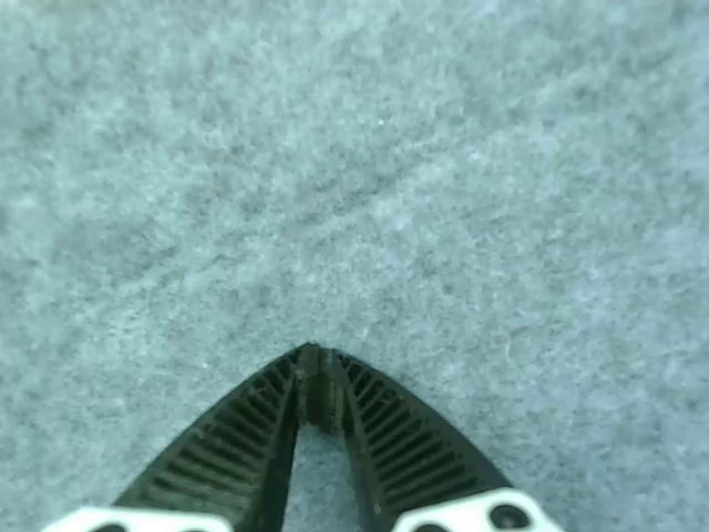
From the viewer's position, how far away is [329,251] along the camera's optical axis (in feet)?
0.38

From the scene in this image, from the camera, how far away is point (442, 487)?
8.0cm

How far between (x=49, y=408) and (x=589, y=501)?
0.13 meters

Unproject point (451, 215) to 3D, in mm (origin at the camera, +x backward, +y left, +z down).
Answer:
(-111, -19, -11)

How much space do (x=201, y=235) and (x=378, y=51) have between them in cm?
5.8

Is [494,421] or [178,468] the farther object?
[494,421]

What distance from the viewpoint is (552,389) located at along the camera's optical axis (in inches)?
4.46

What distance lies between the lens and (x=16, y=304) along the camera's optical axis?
122 mm

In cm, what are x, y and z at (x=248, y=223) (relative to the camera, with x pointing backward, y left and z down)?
(-11.5, 2.7, -1.0)

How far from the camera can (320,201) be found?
11.3 cm

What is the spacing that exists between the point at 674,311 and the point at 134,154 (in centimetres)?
12.6

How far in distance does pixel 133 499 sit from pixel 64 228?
0.232 ft

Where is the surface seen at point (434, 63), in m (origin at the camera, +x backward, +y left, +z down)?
(-0.108, -0.015, -0.044)

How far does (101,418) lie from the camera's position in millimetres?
124

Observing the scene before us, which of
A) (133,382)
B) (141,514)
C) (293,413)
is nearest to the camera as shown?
(141,514)

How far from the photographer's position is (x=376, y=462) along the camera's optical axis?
85 millimetres

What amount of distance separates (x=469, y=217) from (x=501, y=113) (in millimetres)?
23

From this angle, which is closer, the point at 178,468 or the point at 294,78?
the point at 178,468

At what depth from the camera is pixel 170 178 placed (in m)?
0.12

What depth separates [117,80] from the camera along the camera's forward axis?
114 mm

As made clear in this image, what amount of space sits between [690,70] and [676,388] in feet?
0.22

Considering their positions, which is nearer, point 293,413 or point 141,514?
point 141,514

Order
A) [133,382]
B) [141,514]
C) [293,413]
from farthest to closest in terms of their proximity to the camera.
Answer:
[133,382]
[293,413]
[141,514]
